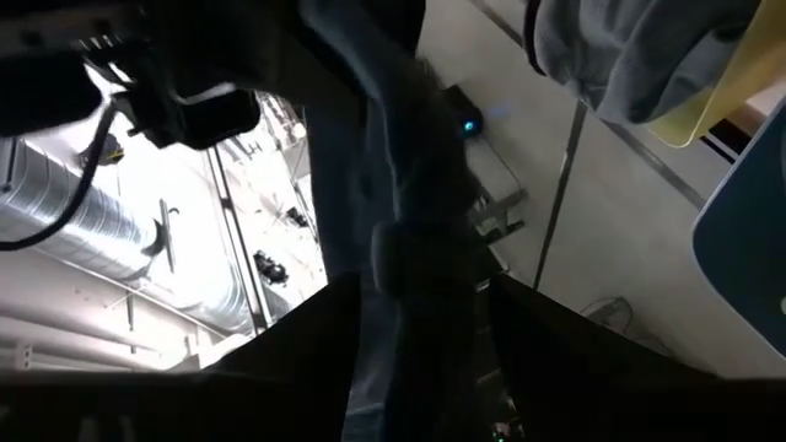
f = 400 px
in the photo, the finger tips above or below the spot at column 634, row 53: Below.
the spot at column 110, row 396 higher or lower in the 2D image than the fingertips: Lower.
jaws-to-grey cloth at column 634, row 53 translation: 15.5 cm to the right, 7.4 cm up, 20.2 cm forward.
